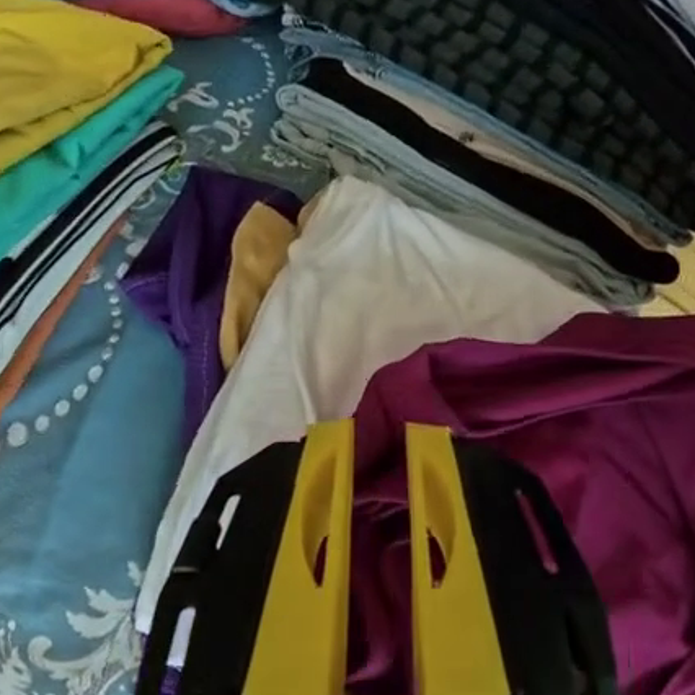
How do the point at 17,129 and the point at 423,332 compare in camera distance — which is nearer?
the point at 17,129

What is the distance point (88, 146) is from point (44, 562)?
26.6 cm

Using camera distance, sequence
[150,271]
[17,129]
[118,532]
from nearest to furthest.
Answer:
[17,129], [118,532], [150,271]

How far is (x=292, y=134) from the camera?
451mm

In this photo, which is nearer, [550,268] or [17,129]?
[17,129]

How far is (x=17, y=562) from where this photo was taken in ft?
0.772

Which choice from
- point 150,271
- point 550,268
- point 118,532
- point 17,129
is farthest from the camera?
point 550,268

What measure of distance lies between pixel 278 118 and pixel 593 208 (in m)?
0.338

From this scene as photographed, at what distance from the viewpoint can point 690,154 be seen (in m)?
0.320

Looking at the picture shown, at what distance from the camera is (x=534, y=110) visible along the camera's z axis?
0.355 metres

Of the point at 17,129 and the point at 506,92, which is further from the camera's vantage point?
the point at 506,92

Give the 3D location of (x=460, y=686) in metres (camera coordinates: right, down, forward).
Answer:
(0.017, 0.049, 0.054)

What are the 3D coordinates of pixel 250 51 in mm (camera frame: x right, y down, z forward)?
(-120, -369, 511)

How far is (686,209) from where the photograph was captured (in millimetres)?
349

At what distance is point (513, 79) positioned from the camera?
0.346 m

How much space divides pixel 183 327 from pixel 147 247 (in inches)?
4.01

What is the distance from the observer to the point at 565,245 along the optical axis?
0.418m

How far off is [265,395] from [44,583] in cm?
19.1

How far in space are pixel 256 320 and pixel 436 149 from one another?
0.254 metres

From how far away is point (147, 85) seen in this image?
0.983ft

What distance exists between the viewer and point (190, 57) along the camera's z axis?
1.566ft

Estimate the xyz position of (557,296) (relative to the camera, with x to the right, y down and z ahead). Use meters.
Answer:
(0.168, -0.047, 0.353)

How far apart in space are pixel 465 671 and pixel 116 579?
267mm
